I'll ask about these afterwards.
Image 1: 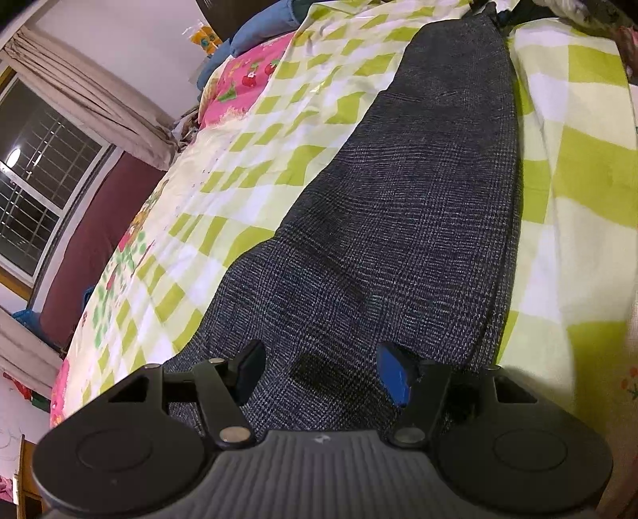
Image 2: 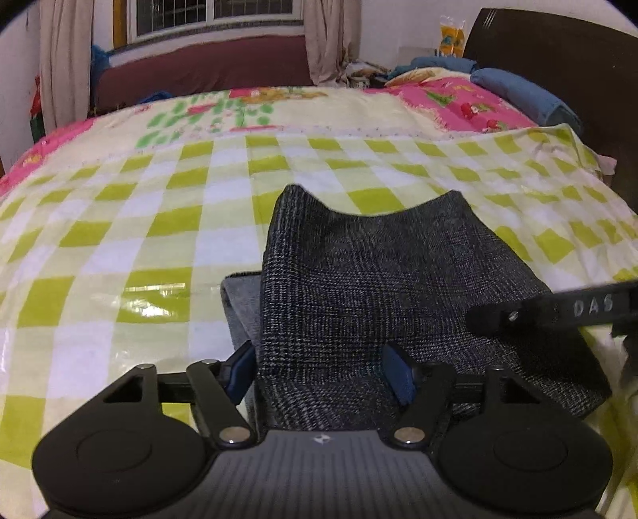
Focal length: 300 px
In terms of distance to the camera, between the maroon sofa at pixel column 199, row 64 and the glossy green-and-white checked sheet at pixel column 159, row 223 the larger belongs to the maroon sofa.
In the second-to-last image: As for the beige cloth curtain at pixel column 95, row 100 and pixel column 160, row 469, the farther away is the beige cloth curtain at pixel column 95, row 100.
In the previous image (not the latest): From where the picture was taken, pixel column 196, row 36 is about 115.2 cm away.
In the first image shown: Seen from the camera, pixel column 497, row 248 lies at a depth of 13.1 cm.
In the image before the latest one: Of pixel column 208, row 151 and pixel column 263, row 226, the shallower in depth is pixel column 263, row 226.
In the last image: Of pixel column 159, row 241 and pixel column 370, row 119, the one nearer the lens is pixel column 159, row 241.
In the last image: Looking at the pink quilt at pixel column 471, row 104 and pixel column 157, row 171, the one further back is the pink quilt at pixel column 471, row 104.
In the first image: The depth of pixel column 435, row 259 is 15.0 cm.
